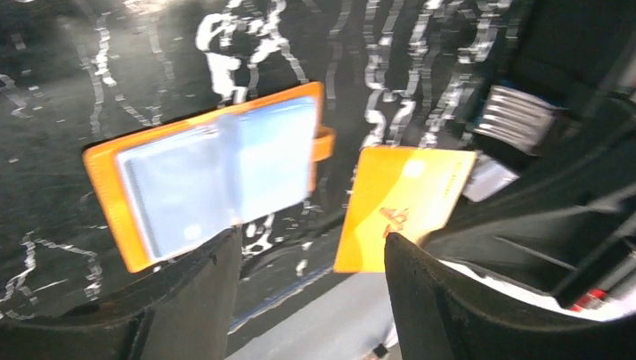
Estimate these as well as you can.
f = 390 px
lens-to-spot at pixel (x=591, y=273) distance (centimetres) ... 19.5
distance camera to the spot at pixel (x=411, y=159) (centimetres) ... 17.7
the spot at pixel (x=72, y=151) range from camera (centimetres) ... 19.7
